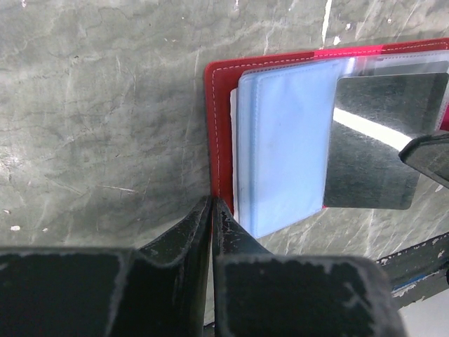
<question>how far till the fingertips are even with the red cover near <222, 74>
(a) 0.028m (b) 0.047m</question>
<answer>a</answer>
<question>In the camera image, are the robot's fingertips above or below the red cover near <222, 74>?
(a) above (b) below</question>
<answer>b</answer>
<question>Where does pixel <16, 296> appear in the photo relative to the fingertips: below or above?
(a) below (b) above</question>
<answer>a</answer>
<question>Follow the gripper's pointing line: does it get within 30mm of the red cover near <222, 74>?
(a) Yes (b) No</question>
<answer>b</answer>
